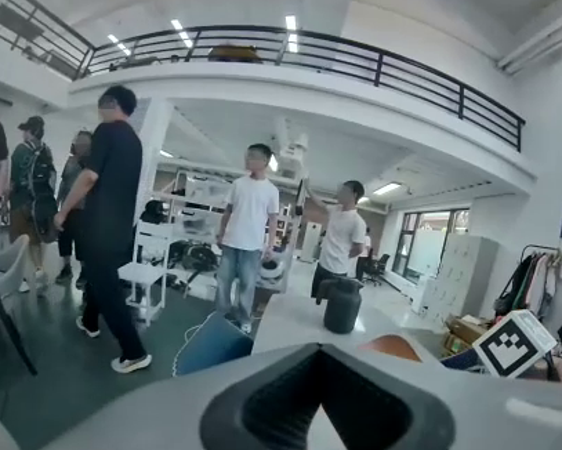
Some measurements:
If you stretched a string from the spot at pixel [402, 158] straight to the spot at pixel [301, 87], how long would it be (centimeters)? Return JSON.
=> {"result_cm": 180.9}
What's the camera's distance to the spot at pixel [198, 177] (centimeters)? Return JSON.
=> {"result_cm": 243.6}
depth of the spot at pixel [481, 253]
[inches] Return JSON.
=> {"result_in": 90.9}
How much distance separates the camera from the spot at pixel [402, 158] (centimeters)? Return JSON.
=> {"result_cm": 278.7}
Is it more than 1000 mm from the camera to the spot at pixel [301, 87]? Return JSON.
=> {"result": true}
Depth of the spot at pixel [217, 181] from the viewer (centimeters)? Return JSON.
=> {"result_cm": 252.9}
